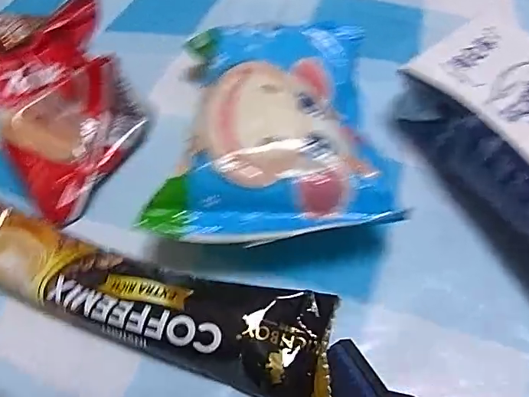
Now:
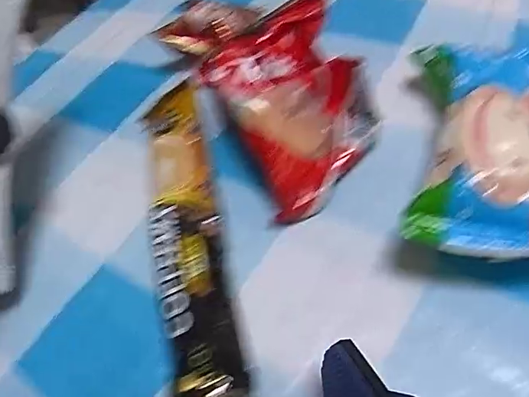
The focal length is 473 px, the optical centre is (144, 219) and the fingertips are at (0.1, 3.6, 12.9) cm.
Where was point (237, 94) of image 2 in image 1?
[5, 107]
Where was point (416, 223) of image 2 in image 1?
[157, 217]
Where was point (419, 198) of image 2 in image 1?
[161, 191]
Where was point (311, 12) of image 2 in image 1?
[78, 15]
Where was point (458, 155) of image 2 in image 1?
[203, 141]
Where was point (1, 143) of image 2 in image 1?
out of view
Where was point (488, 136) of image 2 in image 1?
[239, 115]
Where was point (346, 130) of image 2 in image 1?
[109, 130]
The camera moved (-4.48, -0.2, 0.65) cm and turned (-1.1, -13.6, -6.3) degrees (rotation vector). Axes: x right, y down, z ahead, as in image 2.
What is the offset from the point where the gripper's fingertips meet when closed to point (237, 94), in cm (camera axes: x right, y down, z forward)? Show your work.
In image 1: (5, 107)
Lens distortion: too large to triangulate
Estimated depth: about 17.7 cm
Right of the camera: about 3.6 cm
Down from the camera: about -4.9 cm
From the fingertips = (right, down, depth) - fingertips = (3.6, -4.9, 17.7) - (0.1, 3.6, 12.9) = (3.5, -8.5, 4.8) cm
Between the fingers? no
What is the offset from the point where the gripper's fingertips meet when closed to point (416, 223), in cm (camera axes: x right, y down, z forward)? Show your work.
In image 1: (157, 217)
Lens distortion: too large to triangulate
Estimated depth: about 12.2 cm
Right of the camera: about 7.9 cm
Down from the camera: about 0.1 cm
From the fingertips = (right, down, depth) - fingertips = (7.9, 0.1, 12.2) - (0.1, 3.6, 12.9) = (7.8, -3.5, -0.7) cm
Between the fingers? no
